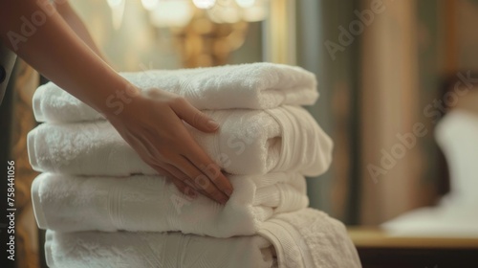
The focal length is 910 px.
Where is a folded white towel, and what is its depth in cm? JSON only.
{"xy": [223, 146], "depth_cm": 103.4}
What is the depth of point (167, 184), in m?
1.074
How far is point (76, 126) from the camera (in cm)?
113.7
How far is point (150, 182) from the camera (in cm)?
108.6
